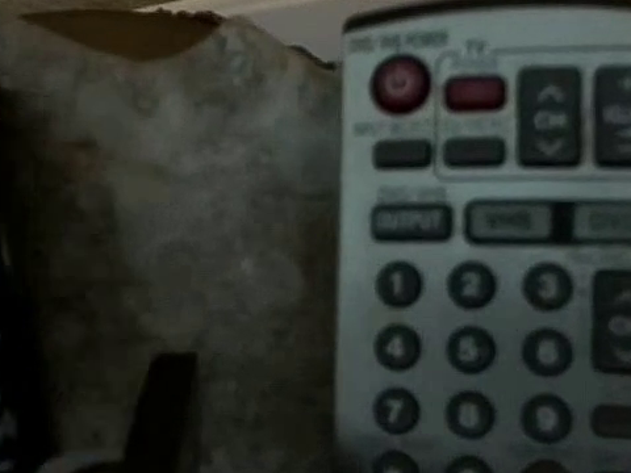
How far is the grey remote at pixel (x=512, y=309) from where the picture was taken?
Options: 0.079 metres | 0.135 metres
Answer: 0.135 metres
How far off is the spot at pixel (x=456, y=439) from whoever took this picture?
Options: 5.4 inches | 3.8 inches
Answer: 5.4 inches
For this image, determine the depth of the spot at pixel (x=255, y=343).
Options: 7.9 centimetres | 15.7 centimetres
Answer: 15.7 centimetres
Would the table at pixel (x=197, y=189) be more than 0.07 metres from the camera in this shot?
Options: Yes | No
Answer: Yes
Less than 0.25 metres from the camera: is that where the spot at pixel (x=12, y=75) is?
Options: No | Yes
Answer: Yes
